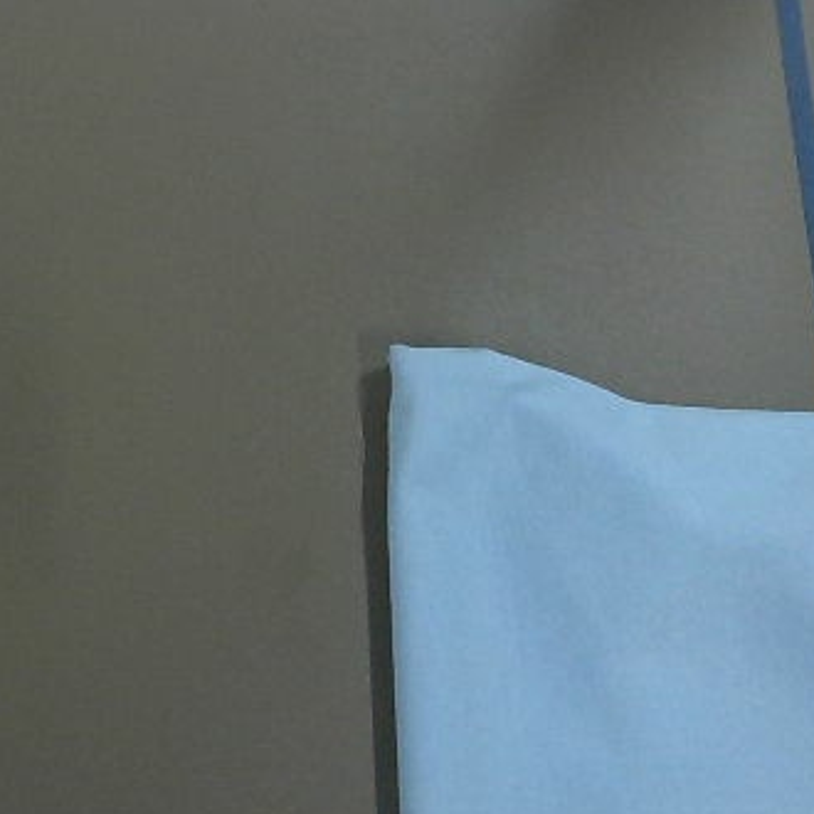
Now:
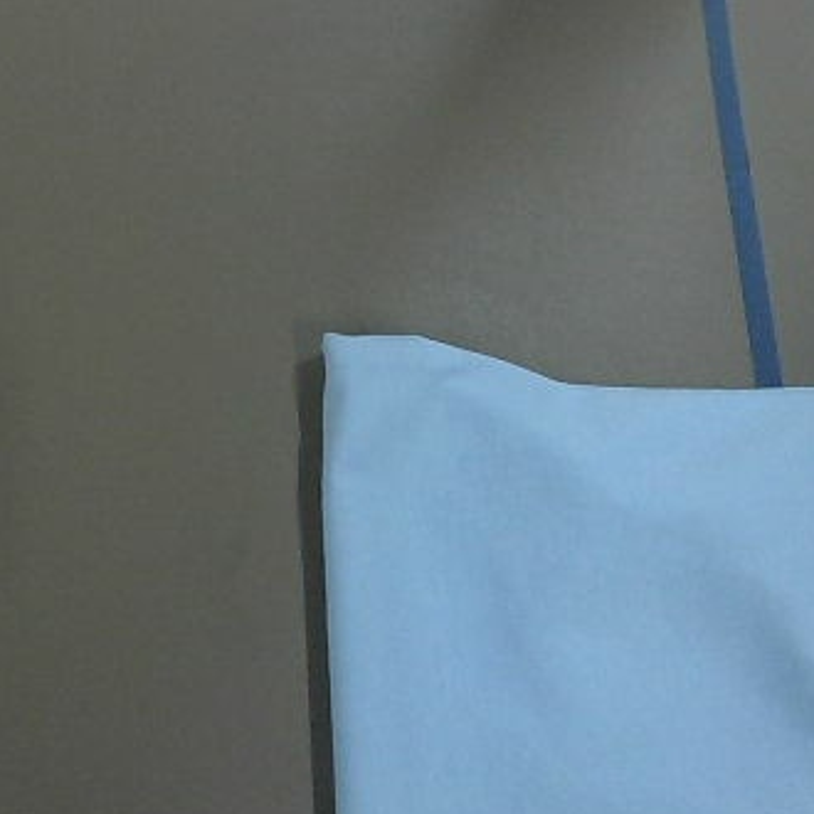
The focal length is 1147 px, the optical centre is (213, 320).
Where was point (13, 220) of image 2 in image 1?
[76, 224]
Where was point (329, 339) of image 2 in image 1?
[396, 350]
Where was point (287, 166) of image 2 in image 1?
[354, 173]
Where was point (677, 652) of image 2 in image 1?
[752, 682]
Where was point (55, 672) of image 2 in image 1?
[114, 685]
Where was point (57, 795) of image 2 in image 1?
[115, 812]
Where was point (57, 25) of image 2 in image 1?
[123, 27]
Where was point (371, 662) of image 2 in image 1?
[437, 684]
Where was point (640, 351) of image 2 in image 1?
[714, 370]
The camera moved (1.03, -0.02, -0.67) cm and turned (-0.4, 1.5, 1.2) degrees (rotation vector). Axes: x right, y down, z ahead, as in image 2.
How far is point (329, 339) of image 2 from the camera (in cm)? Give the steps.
Same point in image 1: (396, 350)
Lens distortion: small
With the camera's turn undone = (396, 350) rotated by (0.4, -1.5, -1.2) degrees = (366, 338)
Disparity in x = 366 - 329 = 37 px
Pixels from centre = 366 - 213 = 153 px
Depth = (focal length * move right - pixels from centre * move ahead) / disparity = (1147 * 1.03 - 153 * (-0.67)) / 37 = (1181.41 - (-102.51)) / 37 = 1283.92 / 37 = 34.7 cm
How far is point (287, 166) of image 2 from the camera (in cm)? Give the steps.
Same point in image 1: (354, 173)
Lens distortion: small
With the camera's turn undone = (354, 173) rotated by (0.4, -1.5, -1.2) degrees = (321, 163)
Disparity in x = 321 - 287 = 34 px
Pixels from centre = 321 - 213 = 108 px
Depth = (focal length * move right - pixels from centre * move ahead) / disparity = (1147 * 1.03 - 108 * (-0.67)) / 34 = (1181.41 - (-72.36)) / 34 = 1253.77 / 34 = 36.9 cm
